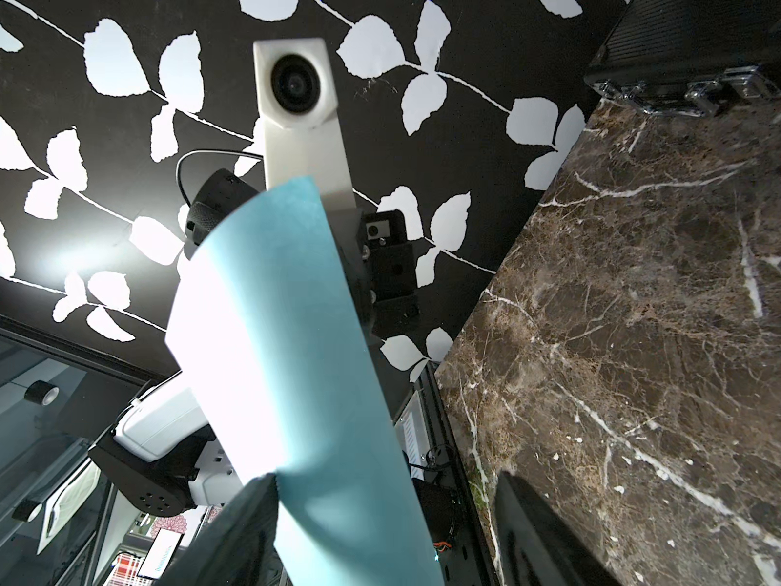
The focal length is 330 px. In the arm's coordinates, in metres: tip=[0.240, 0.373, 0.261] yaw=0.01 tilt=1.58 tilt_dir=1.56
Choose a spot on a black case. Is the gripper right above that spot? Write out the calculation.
Black case: at (687, 55)
Where the gripper would land: (383, 488)
Gap right in the picture ≈ 0.263 m
Gap up in the picture ≈ 0.297 m
Picture right, in the arm's axes = (cos(yaw), sin(yaw)) = (cos(0.01), sin(0.01)) = (1.000, 0.010)
Picture up, in the arm's axes = (-sin(yaw), cos(yaw)) = (-0.010, 1.000)
Move = gap right × picture right + gap up × picture up = 0.263 × (1.000, 0.010) + 0.297 × (-0.010, 1.000) = (0.260, 0.300) m
New position = tip + move = (0.240, 0.373) + (0.260, 0.300) = (0.500, 0.673) m
Distance to move = √(0.260² + 0.300²) = 0.397 m
Lined up (within 0.02 m)? 0.397 ≥ 0.02, so no
